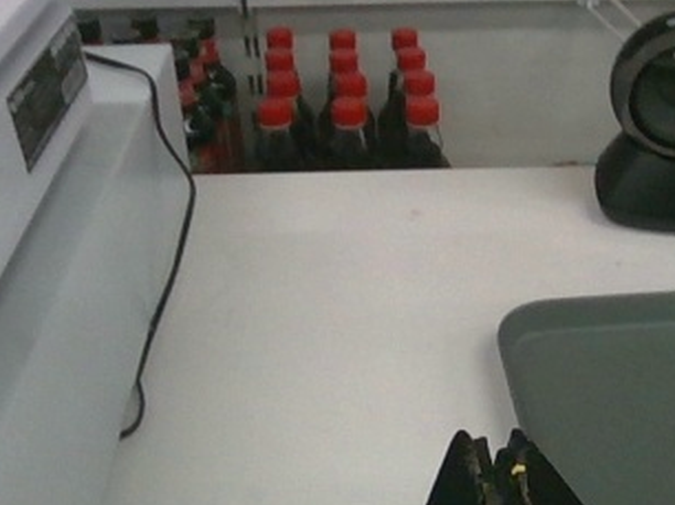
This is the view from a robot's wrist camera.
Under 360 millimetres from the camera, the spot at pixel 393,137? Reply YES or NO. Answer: NO
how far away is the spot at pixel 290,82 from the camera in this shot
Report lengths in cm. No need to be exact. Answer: 87 centimetres
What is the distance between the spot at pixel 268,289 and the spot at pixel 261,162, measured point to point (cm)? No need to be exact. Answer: 34 centimetres
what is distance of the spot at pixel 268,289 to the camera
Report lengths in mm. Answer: 532 millimetres
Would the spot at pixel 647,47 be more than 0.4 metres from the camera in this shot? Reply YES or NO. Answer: YES
